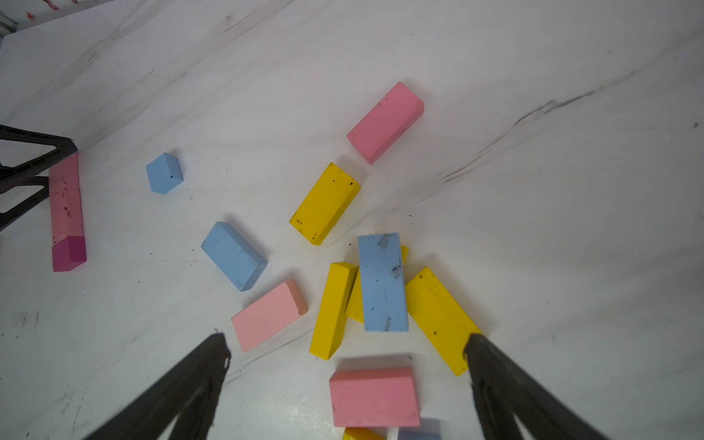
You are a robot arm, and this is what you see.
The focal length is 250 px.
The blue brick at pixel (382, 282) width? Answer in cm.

2.9 centimetres.

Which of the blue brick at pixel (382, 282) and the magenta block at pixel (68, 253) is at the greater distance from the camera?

The magenta block.

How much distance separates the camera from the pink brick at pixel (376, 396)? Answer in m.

0.171 metres.

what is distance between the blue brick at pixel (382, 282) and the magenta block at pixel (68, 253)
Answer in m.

0.360 metres.

